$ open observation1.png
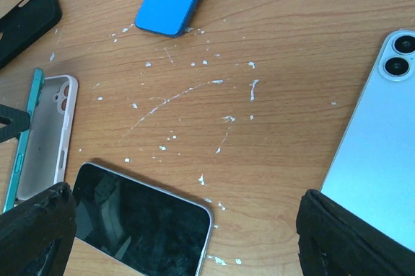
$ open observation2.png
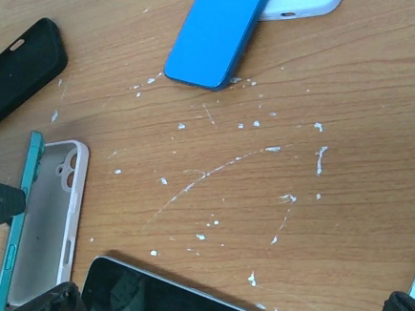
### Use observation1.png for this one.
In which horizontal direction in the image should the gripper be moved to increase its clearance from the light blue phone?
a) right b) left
a) right

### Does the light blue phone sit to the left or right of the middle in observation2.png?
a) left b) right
a) left

